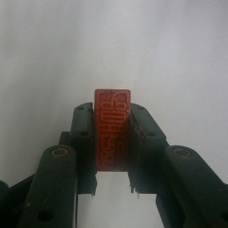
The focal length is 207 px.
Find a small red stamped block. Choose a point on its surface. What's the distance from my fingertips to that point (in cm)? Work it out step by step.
Where the fingertips would meet: pixel (107, 127), depth ≈ 11.4 cm
Small red stamped block: pixel (113, 128), depth ≈ 8.6 cm
Ahead = object depth − fingertip depth = 8.6 − 11.4 = -2.8 cm
Right of the fingertips ≈ 0.0 cm
Down from the fingertips ≈ -0.1 cm
Distance = √(ahead² + right² + down²) = √((-2.8)² + 0.0² + (-0.1)²) = 2.8 cm
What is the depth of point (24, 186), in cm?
6.6
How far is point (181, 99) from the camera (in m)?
0.166
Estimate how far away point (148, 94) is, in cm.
16.7
